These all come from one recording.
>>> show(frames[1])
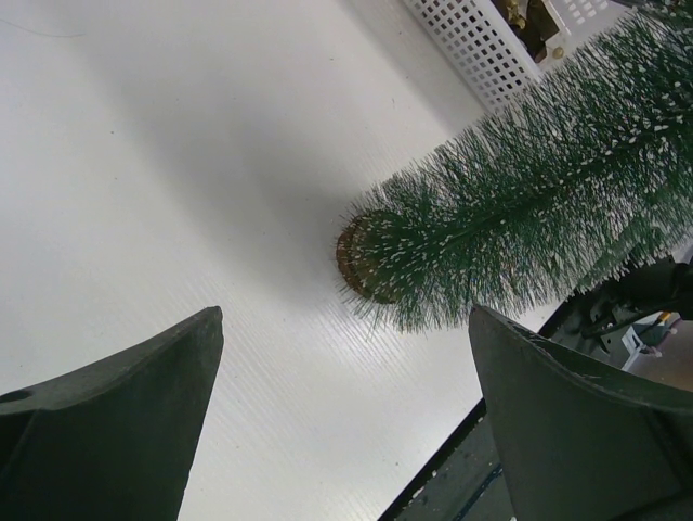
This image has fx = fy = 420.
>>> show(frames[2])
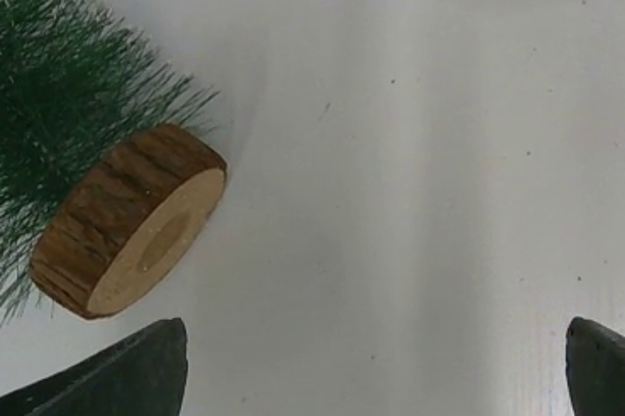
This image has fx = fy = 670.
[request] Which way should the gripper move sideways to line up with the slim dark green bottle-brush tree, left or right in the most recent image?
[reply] left
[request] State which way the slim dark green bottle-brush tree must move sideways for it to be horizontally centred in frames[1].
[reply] left
